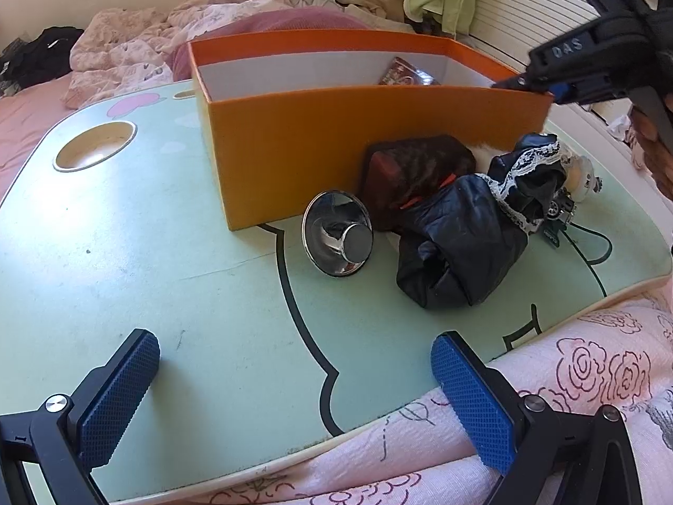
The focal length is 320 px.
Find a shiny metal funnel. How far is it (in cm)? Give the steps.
Position in the image: (338, 236)
Edge pixels: (325, 191), (348, 275)
Size in pixels = √((348 − 325)² + (275 − 191)²) = 87 px
Actual size ≈ 3.7 cm
Distance from the camera = focal length × actual size ÷ size in pixels = 320 × 3.7 ÷ 87 = 13.6 cm
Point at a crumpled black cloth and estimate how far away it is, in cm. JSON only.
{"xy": [463, 247], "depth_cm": 10.4}
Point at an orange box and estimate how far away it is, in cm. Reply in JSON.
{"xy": [348, 142], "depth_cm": 13.9}
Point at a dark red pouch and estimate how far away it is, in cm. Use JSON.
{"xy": [416, 173], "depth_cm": 13.2}
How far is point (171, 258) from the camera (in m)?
0.145
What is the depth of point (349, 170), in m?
0.152
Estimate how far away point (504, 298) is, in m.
0.132
